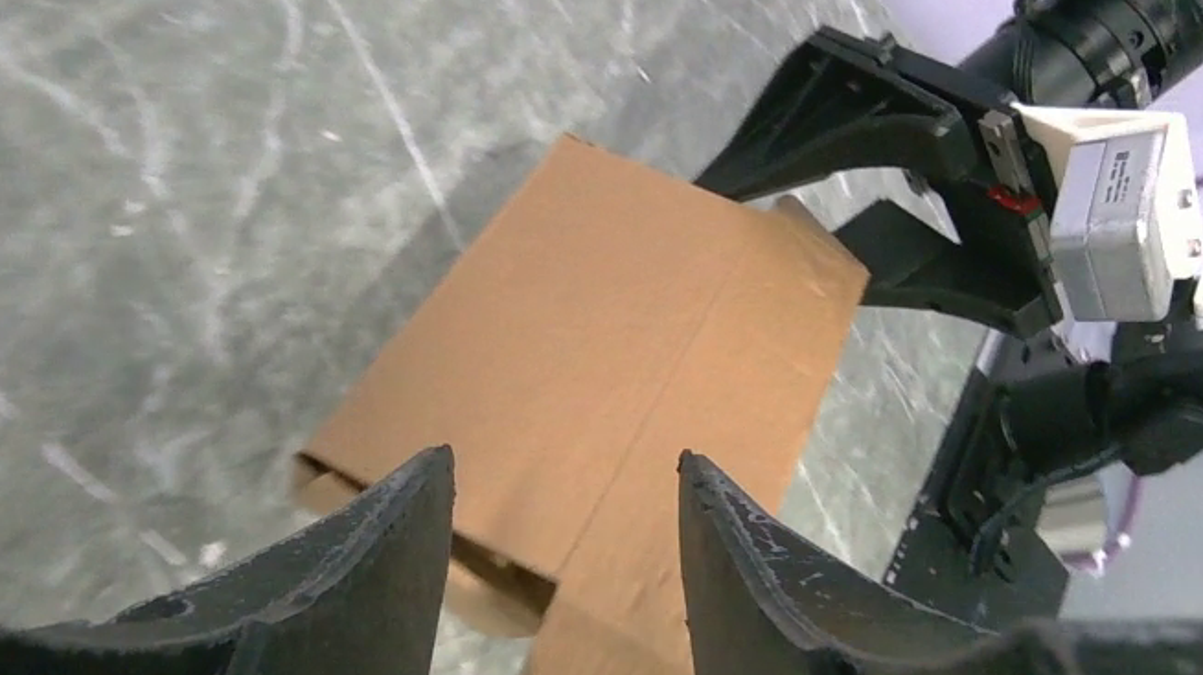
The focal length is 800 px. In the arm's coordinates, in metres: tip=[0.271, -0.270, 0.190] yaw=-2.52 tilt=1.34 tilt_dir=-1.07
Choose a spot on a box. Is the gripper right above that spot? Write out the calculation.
Box: at (624, 339)
Where the gripper would land: (354, 589)
Error right in the picture ≈ 0.067 m
Error up in the picture ≈ 0.083 m
Picture right, in the arm's axes = (cos(yaw), sin(yaw)) = (cos(-2.52), sin(-2.52)) = (-0.813, -0.582)
Picture up, in the arm's axes = (-sin(yaw), cos(yaw)) = (0.582, -0.813)
Move = error right × picture right + error up × picture up = 0.067 × (-0.813, -0.582) + 0.083 × (0.582, -0.813) = (-0.006, -0.106) m
Target = tip + move = (0.271, -0.270) + (-0.006, -0.106) = (0.265, -0.376) m
Distance to move = √((-0.006)² + (-0.106)²) = 0.106 m
Lined up (within 0.02 m)? 0.106 ≥ 0.02, so no
